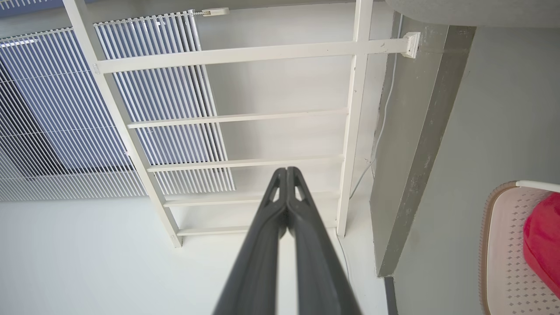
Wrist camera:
1. What distance separates the spot at pixel 386,229 from the spot at pixel 451,148, in cm? Round it. Leave out the unit.
45
2. How much distance separates the camera from the laundry basket, in cm? Round it. Leave out the unit. (Use 'missing' if it's out of view.)
35
